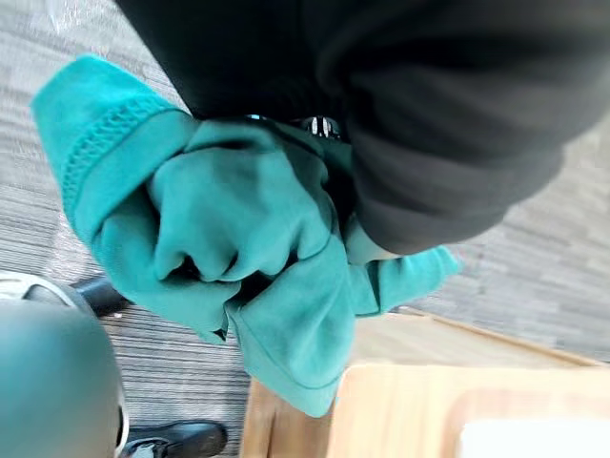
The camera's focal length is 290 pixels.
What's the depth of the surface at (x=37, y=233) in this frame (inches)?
20.4
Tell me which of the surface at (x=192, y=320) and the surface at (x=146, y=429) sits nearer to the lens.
surface at (x=192, y=320)
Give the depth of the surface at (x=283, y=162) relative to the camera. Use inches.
3.2
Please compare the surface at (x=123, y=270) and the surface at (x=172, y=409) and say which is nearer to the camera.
surface at (x=123, y=270)
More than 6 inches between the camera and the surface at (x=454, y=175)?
Nope.
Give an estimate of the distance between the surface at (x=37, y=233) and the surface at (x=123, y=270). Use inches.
24.7
